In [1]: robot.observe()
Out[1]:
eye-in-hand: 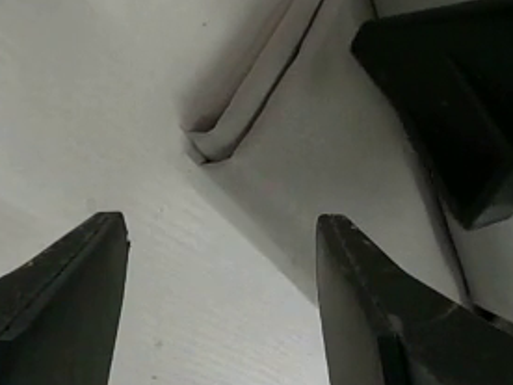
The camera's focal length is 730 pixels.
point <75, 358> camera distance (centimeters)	11.0
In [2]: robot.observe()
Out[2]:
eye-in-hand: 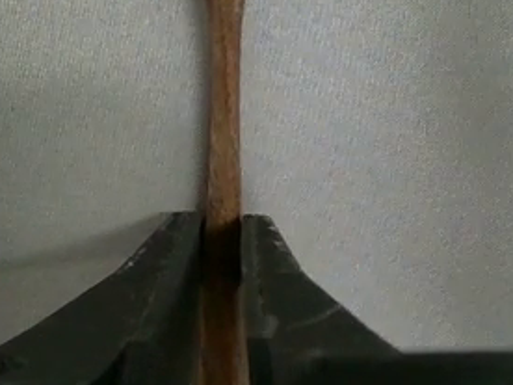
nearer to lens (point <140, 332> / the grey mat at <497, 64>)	point <140, 332>
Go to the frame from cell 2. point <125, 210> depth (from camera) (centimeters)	15.0
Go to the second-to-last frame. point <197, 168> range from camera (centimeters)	22.9
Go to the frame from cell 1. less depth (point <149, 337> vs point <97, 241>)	point <97, 241>
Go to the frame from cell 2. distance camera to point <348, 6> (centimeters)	15.2
